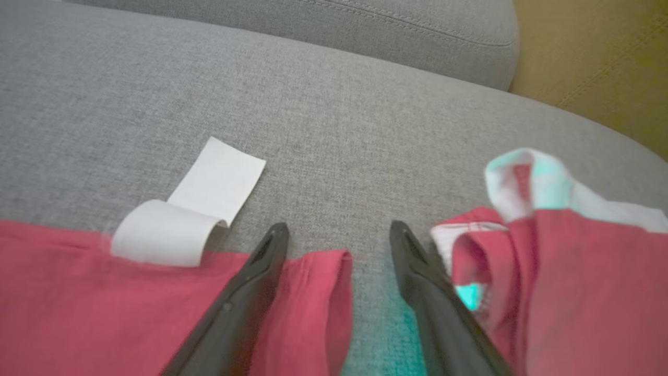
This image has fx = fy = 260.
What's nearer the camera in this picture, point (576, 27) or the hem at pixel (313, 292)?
It's the hem at pixel (313, 292).

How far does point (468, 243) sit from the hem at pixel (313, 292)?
roughly 4.9cm

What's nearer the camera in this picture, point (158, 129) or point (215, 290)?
Point (215, 290) is closest.

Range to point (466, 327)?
Its depth is about 6.4cm.

